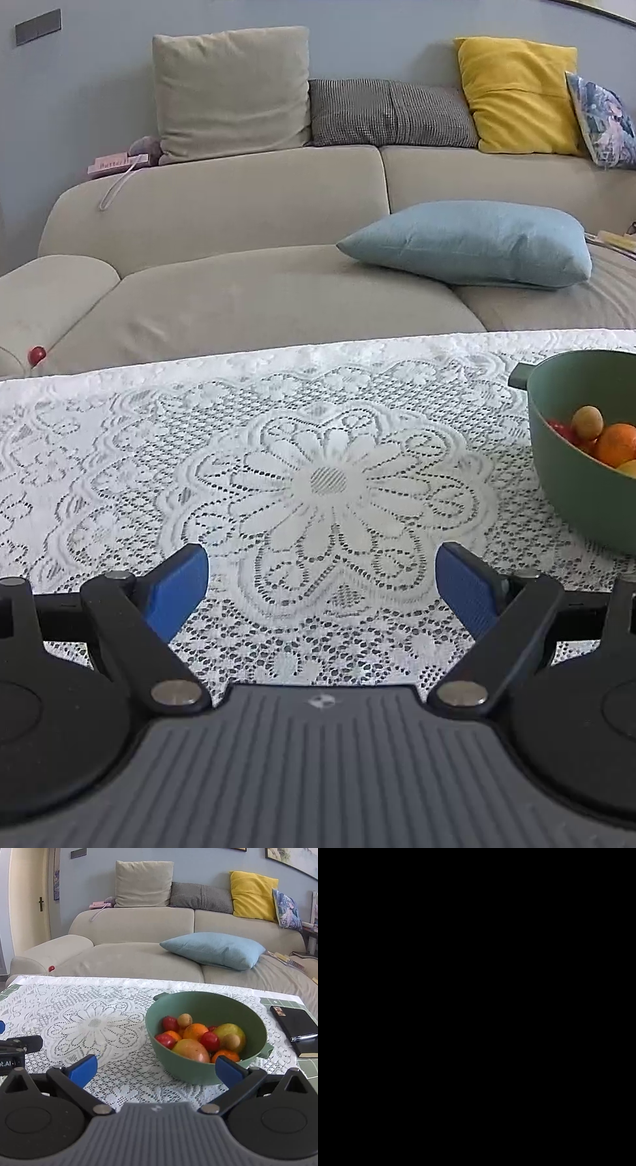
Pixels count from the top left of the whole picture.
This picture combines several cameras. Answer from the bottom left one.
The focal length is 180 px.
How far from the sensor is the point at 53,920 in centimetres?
240.7

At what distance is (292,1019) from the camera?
408 mm

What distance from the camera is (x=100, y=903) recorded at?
4.265 feet

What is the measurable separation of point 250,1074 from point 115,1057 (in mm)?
274

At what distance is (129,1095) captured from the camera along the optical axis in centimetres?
24.8

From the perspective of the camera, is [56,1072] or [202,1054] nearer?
[56,1072]

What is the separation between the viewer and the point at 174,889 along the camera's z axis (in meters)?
1.21

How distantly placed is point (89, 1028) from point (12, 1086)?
335mm

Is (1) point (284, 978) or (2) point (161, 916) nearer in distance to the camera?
(1) point (284, 978)

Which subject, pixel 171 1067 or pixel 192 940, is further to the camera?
pixel 192 940

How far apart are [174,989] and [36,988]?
1.683ft

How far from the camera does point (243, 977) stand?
696 mm

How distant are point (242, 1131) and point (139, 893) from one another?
4.896ft

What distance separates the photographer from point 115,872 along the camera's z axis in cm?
121.8

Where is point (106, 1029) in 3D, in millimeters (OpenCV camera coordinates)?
(-114, 48, 386)

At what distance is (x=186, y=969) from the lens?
0.75 m

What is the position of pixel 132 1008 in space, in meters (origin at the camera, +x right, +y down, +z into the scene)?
(-0.067, 0.003, 0.464)
